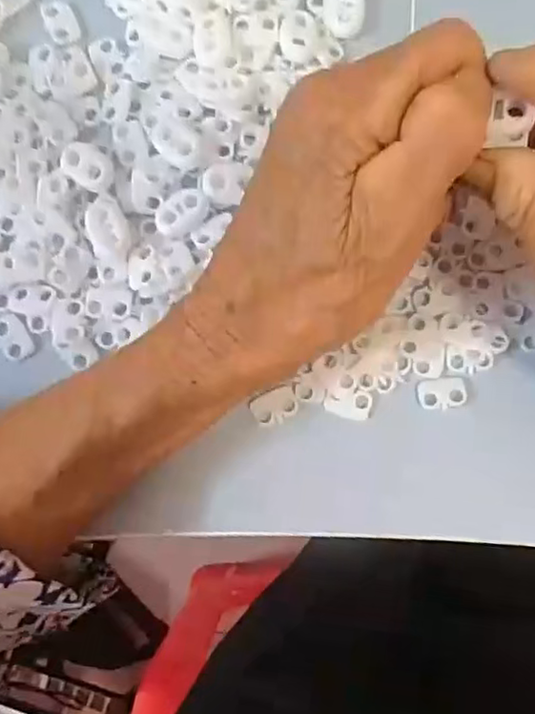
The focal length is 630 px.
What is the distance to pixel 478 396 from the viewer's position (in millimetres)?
240

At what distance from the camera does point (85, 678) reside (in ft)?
3.178

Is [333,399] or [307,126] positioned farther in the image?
[333,399]

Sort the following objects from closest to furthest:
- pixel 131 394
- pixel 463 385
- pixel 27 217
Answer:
1. pixel 131 394
2. pixel 463 385
3. pixel 27 217

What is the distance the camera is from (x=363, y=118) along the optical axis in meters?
0.177

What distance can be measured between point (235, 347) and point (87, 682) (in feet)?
3.183

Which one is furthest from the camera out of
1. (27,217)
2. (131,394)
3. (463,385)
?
(27,217)

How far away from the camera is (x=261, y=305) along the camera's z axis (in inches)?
7.37

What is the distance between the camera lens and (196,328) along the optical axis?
0.195m

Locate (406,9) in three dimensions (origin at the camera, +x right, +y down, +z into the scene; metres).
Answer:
(0.059, -0.140, 0.277)

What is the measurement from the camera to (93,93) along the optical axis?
0.913 feet

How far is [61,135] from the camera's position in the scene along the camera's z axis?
274 millimetres

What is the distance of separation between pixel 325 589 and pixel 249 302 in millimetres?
270

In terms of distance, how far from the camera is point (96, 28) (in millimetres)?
283

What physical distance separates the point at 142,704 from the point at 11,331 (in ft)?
1.342

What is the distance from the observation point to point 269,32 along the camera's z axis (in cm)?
27.2

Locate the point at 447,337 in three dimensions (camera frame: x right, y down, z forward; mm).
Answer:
(71, -7, 244)

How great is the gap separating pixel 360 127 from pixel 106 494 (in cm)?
14.2

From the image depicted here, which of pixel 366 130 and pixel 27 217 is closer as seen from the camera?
pixel 366 130

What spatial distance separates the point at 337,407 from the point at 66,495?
0.339 ft

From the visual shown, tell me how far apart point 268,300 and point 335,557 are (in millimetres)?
267

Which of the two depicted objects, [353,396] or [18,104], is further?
[18,104]

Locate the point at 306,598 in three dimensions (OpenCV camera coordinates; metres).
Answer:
(0.026, 0.159, 0.395)
